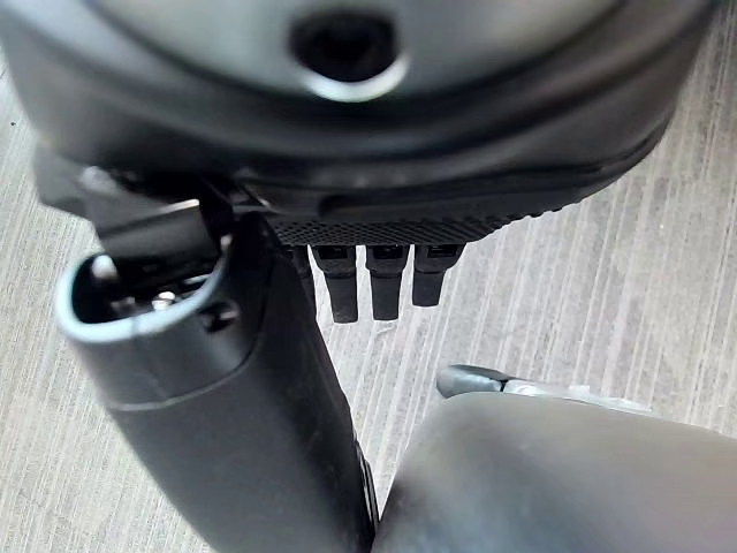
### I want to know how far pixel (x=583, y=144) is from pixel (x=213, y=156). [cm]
7.5 centimetres.

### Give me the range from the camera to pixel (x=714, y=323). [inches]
20.0 inches.

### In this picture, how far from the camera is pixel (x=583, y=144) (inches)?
2.9 inches.

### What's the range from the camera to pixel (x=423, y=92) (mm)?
60 millimetres.

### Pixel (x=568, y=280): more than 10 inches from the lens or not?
Yes.

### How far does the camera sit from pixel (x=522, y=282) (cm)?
58.7 centimetres.

